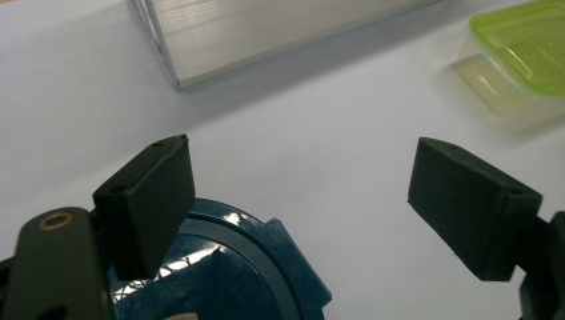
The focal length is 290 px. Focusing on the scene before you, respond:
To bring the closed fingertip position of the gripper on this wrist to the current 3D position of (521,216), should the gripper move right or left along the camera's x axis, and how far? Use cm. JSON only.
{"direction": "right", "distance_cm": 4.8}

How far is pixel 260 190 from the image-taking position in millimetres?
234

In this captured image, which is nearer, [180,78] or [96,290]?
[96,290]

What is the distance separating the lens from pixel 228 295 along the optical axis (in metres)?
0.141

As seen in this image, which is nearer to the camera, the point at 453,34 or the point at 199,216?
the point at 199,216

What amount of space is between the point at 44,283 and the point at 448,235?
0.328ft

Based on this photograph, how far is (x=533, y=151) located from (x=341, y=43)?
0.222m

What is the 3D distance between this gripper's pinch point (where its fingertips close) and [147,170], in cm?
5.8

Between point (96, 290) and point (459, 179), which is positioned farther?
point (459, 179)

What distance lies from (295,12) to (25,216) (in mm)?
311

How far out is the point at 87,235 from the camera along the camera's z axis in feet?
0.205

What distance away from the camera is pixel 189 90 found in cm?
27.6

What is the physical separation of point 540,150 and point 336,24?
0.243 m

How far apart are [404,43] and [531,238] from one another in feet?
1.059

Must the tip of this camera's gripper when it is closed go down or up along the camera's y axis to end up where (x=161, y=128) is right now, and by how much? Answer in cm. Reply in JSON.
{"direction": "up", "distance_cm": 3.4}

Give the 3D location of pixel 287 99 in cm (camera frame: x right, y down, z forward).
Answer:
(0.6, -5.9, 28.2)

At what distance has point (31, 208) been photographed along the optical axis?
0.209 metres

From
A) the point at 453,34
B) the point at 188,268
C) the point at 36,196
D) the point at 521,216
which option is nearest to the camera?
the point at 521,216

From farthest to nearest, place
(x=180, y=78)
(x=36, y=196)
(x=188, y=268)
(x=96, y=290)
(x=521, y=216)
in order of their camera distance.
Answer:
(x=180, y=78) → (x=36, y=196) → (x=188, y=268) → (x=521, y=216) → (x=96, y=290)

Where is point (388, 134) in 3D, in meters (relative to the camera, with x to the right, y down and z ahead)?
(0.102, -0.024, 0.274)

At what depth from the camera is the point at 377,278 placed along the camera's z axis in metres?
0.209

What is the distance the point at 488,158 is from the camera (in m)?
0.272

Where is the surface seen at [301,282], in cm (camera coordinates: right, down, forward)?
(1.0, 6.2, 14.5)

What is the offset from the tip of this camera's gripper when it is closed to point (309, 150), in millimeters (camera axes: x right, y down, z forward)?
(15, -15, 145)

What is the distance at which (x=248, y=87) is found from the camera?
0.285m

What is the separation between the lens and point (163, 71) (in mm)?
284

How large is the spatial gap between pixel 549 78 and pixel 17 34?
50.7 cm
